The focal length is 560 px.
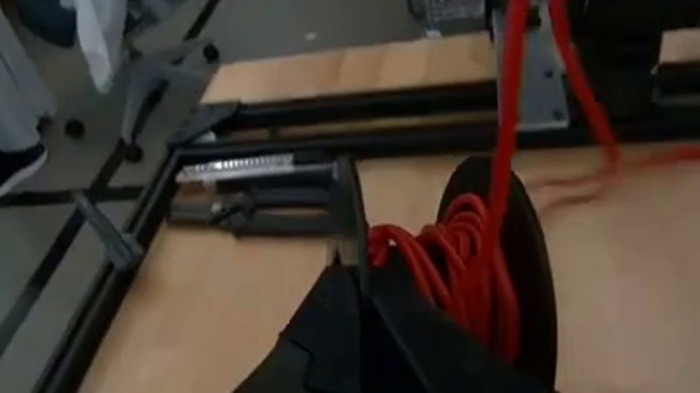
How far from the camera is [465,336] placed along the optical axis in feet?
0.251

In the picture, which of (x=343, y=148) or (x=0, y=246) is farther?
(x=0, y=246)

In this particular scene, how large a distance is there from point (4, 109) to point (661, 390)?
2235mm

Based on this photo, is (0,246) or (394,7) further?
(394,7)

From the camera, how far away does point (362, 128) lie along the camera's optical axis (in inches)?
19.12

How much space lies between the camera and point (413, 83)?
1.751 feet

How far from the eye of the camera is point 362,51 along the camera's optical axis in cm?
59.9

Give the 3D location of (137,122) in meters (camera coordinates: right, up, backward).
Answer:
(-0.792, 0.277, -2.048)

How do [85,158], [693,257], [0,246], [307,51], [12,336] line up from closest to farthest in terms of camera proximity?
1. [693,257]
2. [12,336]
3. [0,246]
4. [85,158]
5. [307,51]

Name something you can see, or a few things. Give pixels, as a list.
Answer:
- dark matt disc (527,270)
- thin red-orange cord (456,270)

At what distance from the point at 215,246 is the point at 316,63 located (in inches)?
9.98

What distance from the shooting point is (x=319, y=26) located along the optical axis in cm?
230.4

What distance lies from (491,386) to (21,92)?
2412 mm

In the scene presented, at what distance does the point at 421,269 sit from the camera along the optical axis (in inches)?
4.83

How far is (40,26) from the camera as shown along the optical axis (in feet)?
5.362

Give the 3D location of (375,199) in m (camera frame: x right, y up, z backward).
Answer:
(0.019, -0.003, -0.440)

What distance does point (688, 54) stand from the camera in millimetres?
463

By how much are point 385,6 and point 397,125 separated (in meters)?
1.968
